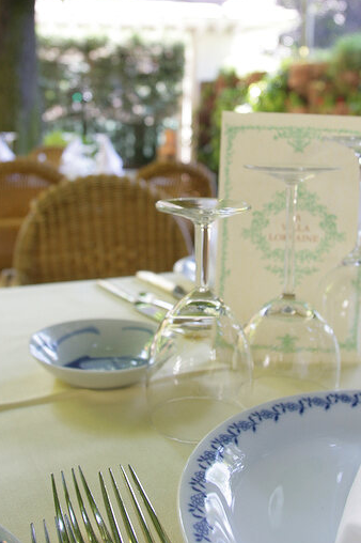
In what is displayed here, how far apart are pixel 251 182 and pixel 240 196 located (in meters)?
0.02

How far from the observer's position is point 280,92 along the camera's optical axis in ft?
24.3

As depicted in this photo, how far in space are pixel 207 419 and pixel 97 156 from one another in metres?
3.09

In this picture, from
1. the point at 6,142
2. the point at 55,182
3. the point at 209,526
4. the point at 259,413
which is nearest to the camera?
the point at 209,526

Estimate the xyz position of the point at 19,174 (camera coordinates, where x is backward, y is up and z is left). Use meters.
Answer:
(-2.53, 0.39, 0.64)

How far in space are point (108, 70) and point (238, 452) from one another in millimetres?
10520

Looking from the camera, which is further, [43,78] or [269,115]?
[43,78]

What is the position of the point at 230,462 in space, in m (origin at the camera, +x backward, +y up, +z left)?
(-0.53, -0.15, -0.04)

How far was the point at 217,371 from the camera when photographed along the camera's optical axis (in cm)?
74

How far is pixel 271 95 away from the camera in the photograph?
24.7 feet

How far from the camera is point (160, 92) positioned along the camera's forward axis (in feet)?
35.2

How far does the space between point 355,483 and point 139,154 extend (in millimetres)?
10556

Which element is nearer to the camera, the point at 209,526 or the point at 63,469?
the point at 209,526

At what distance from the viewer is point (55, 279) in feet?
5.19

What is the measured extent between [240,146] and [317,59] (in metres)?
6.63

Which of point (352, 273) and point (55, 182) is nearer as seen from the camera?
point (352, 273)

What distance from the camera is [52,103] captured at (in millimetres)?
10358

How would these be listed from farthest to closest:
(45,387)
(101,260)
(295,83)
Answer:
(295,83)
(101,260)
(45,387)

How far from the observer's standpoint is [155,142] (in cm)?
1083

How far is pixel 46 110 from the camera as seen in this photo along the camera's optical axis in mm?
10452

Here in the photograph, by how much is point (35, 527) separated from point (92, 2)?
30.0 ft

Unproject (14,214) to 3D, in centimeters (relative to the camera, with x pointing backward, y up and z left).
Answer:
(-257, 24, 67)

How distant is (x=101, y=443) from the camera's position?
689 mm
